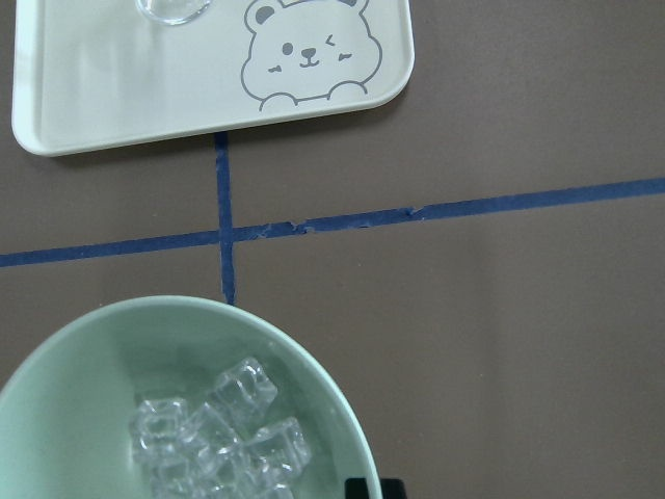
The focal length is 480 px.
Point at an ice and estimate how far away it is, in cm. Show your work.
Pixel: (158, 420)
Edges: (159, 399), (159, 460)
Apparent span = 460 - 399 = 61 px
Physical span: about 2.4 cm
Distance from the camera = focal length * physical span / apparent span = 480 * 2.4 / 61 = 18.9 cm
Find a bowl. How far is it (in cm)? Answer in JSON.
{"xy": [68, 402], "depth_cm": 18.3}
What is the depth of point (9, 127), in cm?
39.2
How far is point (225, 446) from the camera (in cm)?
19.3
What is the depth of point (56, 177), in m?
0.377
